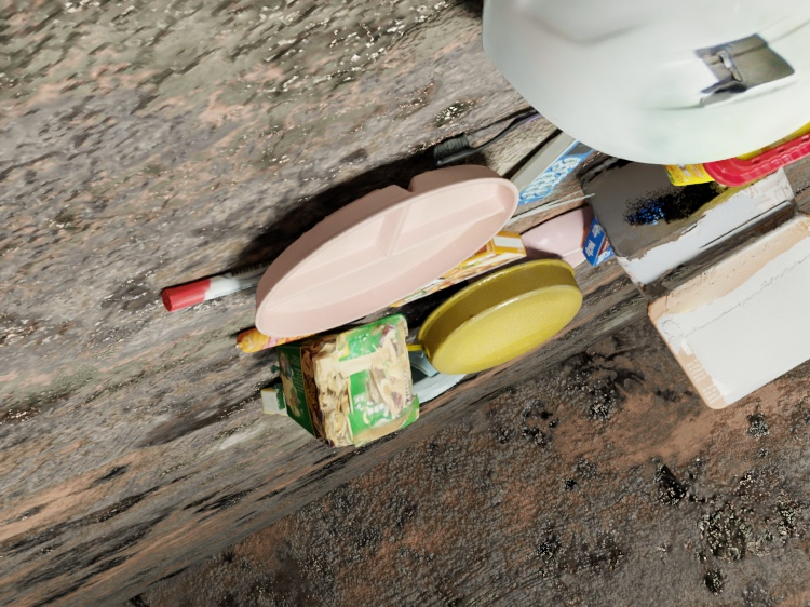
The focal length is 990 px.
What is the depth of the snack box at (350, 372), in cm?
102.1
